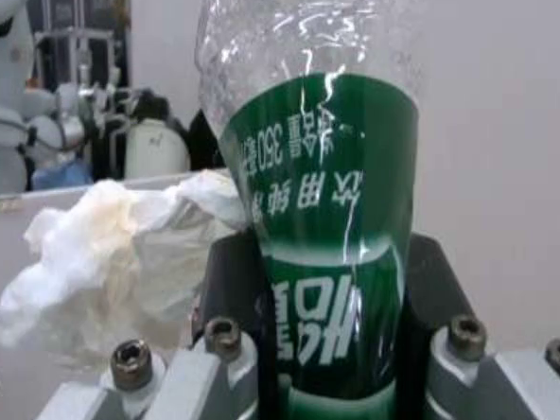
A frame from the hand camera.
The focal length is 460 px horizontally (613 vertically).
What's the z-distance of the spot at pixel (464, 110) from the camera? roughly 106.3cm
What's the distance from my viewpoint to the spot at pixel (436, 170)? roughly 112.8cm
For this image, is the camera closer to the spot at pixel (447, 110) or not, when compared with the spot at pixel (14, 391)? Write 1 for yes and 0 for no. 0
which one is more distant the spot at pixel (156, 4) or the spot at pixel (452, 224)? the spot at pixel (156, 4)
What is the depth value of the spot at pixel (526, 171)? roughly 97.6cm
